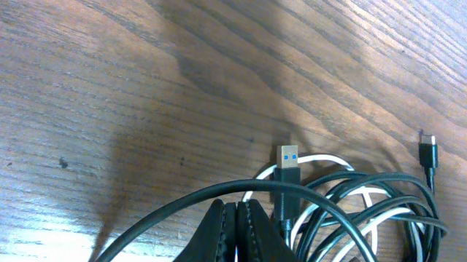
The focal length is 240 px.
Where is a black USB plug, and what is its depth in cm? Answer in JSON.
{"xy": [427, 145], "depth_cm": 18.3}
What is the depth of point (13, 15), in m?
0.091
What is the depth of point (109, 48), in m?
0.103
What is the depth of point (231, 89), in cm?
12.5
